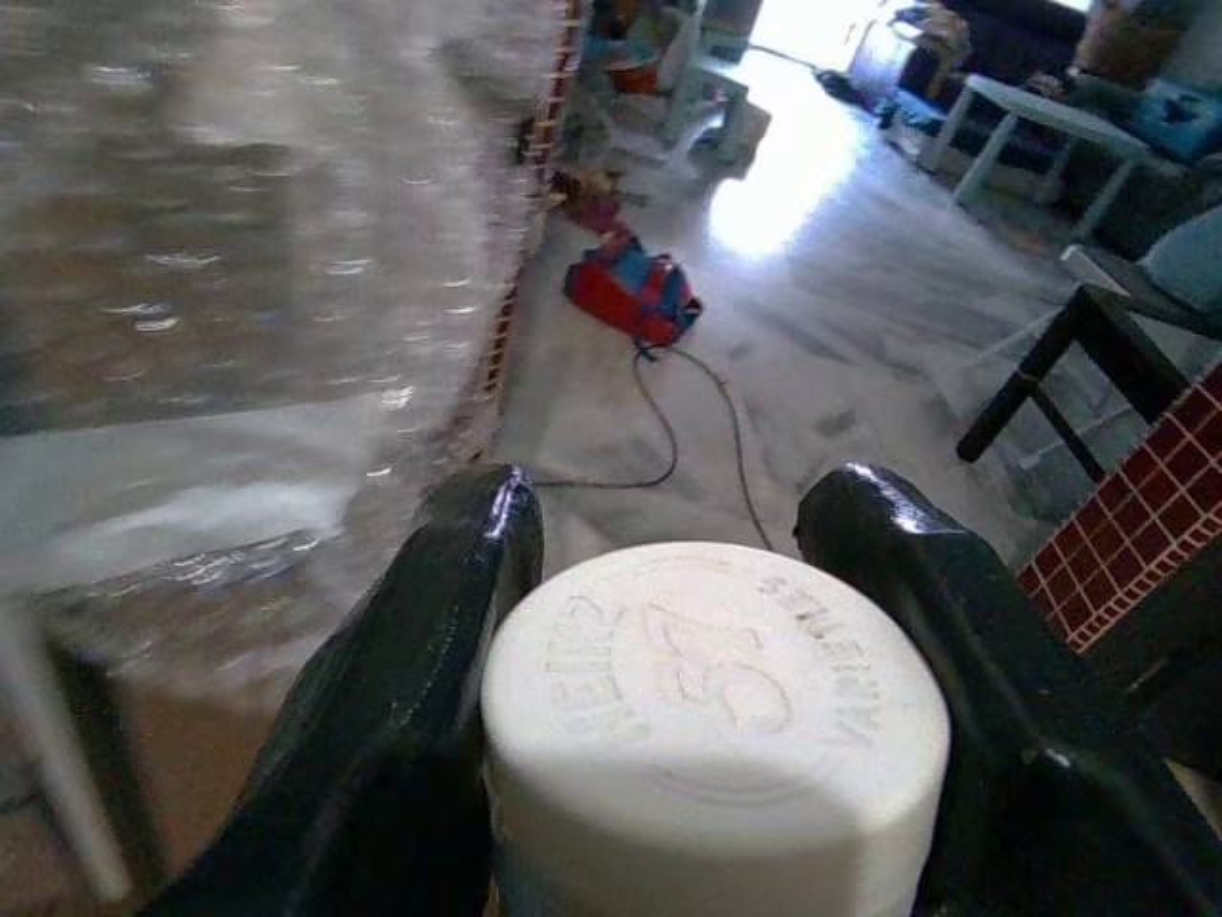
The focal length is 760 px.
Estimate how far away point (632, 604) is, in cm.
6.9
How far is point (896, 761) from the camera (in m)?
0.057
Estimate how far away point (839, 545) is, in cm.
8.6
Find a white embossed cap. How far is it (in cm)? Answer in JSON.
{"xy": [718, 734], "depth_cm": 5.8}
